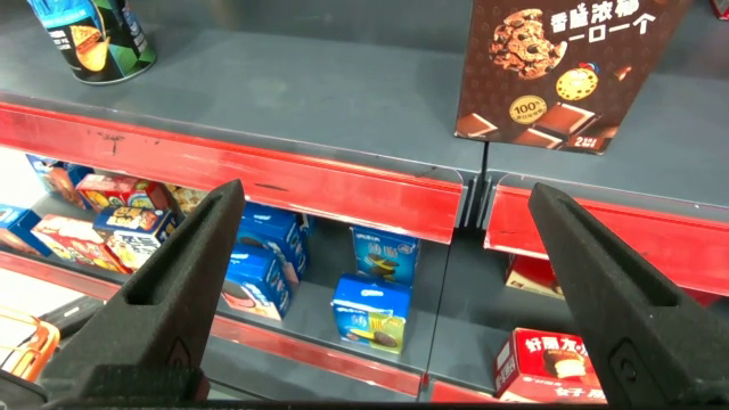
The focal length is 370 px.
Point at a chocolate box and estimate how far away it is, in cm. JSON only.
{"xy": [563, 56], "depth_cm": 18.9}
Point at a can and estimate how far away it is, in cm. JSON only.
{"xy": [92, 26], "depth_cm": 28.2}
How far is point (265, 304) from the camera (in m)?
0.538
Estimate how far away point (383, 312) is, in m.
0.464
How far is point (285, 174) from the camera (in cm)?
25.9
